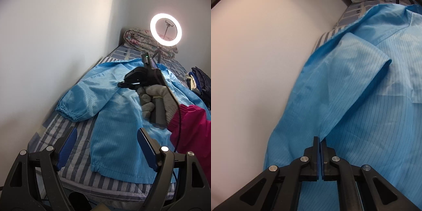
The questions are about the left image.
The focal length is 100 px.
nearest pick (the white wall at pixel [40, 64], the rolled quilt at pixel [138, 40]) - The white wall
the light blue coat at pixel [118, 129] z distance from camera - 27.3 centimetres
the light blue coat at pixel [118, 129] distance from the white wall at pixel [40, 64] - 28.0 centimetres
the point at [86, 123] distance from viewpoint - 28.8 centimetres
